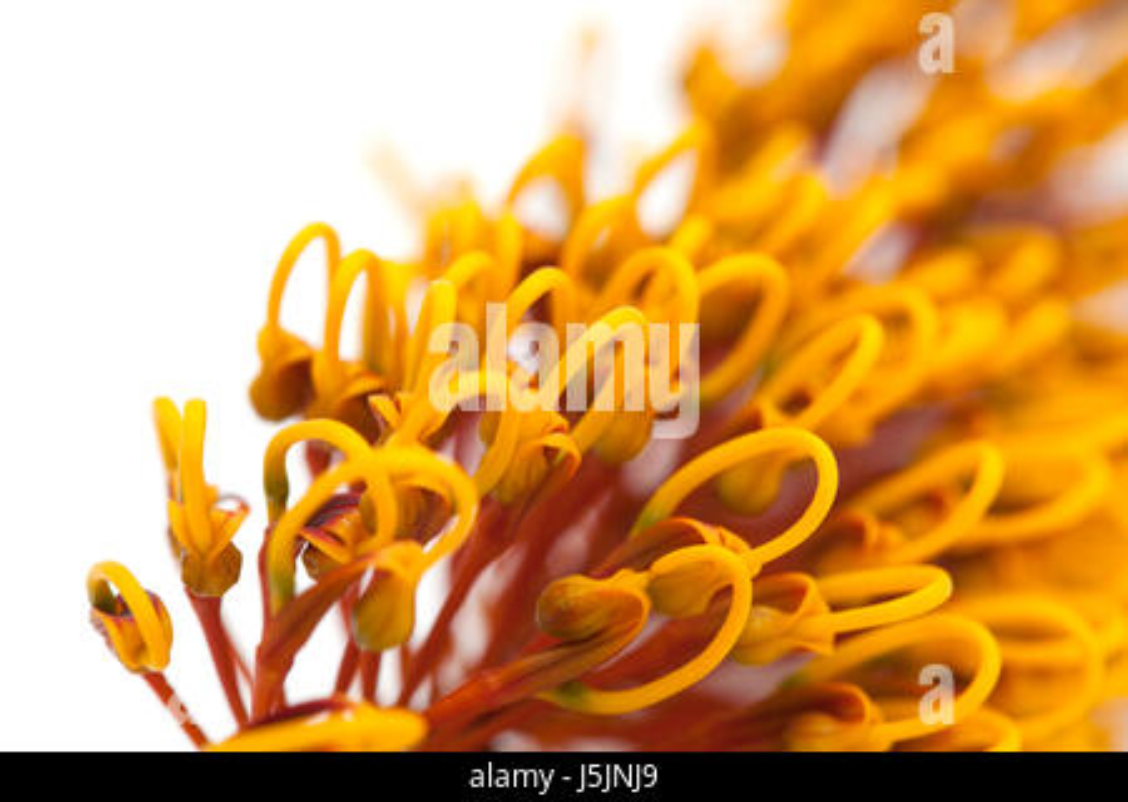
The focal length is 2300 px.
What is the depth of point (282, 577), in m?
0.131
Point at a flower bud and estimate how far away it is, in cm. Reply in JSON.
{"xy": [389, 600], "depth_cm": 12.9}
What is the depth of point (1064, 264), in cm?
17.9
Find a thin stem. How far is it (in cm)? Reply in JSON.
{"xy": [221, 652], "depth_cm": 13.5}
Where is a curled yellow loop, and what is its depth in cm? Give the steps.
Location: (835, 607)
Endpoints: (745, 630), (951, 580)
Apparent span = √((951 − 745)² + (630 − 580)²) = 212 px
Physical span ≈ 1.3 cm
Distance = focal length × physical span / apparent span = 2300 × 1.3 / 212 = 14.1 cm
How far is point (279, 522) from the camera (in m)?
0.131
